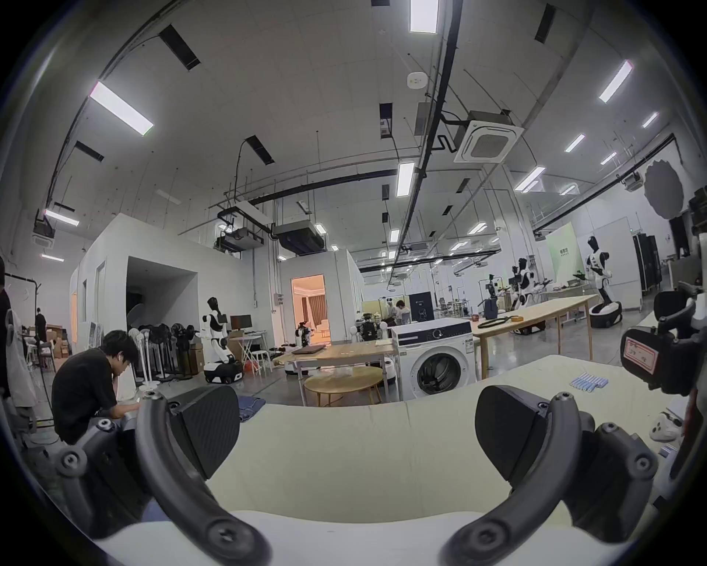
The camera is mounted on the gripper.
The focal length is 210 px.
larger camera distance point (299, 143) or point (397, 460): point (299, 143)
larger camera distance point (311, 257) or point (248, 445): point (311, 257)
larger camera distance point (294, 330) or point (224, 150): point (294, 330)
